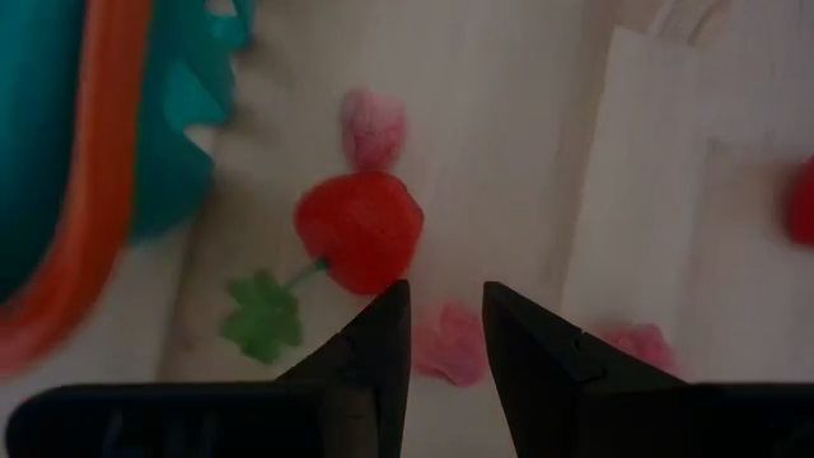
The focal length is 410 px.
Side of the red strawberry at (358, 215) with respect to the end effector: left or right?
Left
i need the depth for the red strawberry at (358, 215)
12.0 centimetres
